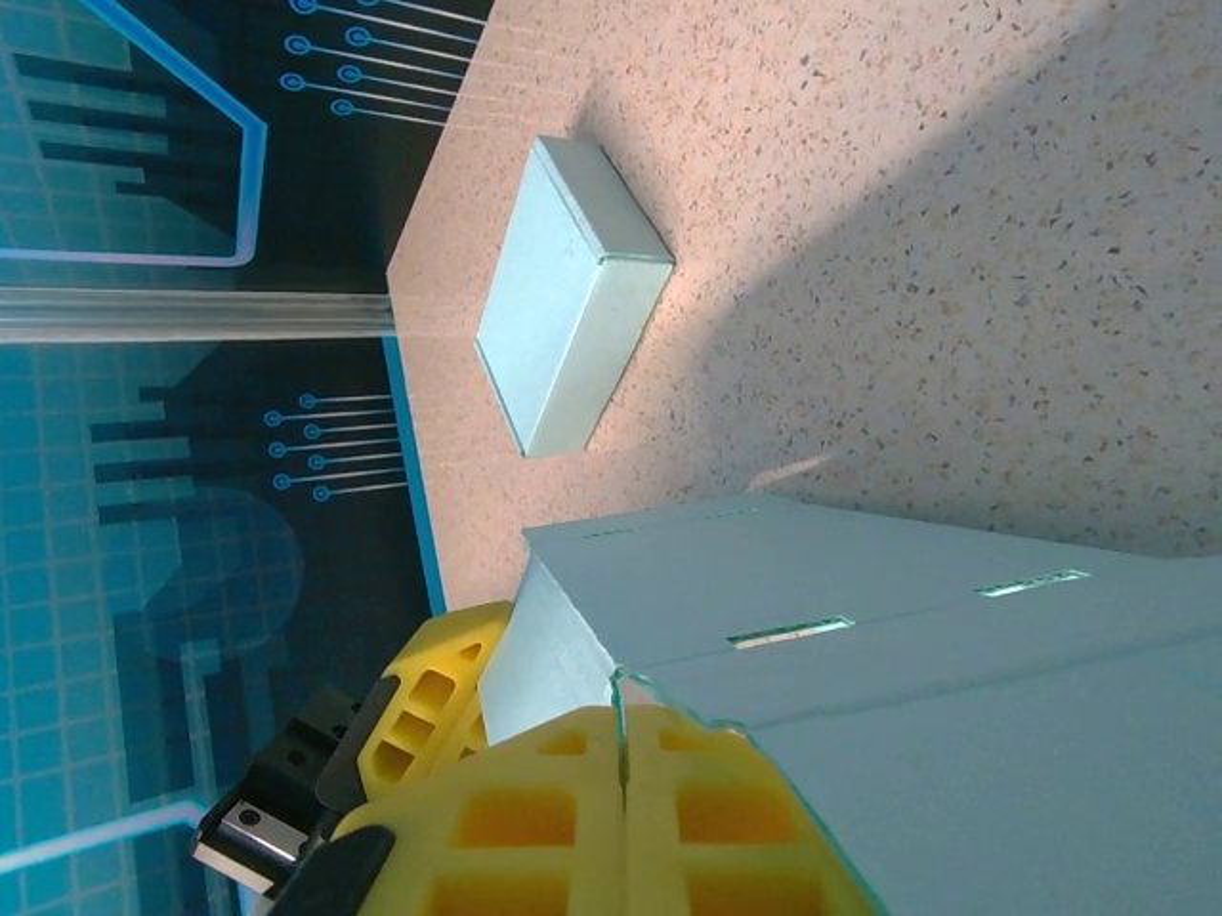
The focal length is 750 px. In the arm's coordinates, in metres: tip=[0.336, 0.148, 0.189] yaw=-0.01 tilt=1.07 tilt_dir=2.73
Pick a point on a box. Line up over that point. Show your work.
Box: at (583, 268)
Going straight down, the gripper lands at: (1058, 615)
Gap right in the picture ≈ -0.257 m
Gap up in the picture ≈ 0.100 m
Picture right, in the arm's axes = (cos(yaw), sin(yaw)) = (cos(-0.01), sin(-0.01)) = (1.000, -0.010)
Picture up, in the arm's axes = (-sin(yaw), cos(yaw)) = (0.010, 1.000)
Move = gap right · picture right + gap up · picture up = -0.257 · (1.000, -0.010) + 0.100 · (0.010, 1.000) = (-0.256, 0.103) m
Goal = tip + move = (0.336, 0.148) + (-0.256, 0.103) = (0.080, 0.251) m
Length of the move = √((-0.256)² + 0.103²) = 0.276 m
Lined up already (within 0.02 m)? 0.276 ≥ 0.02, so no
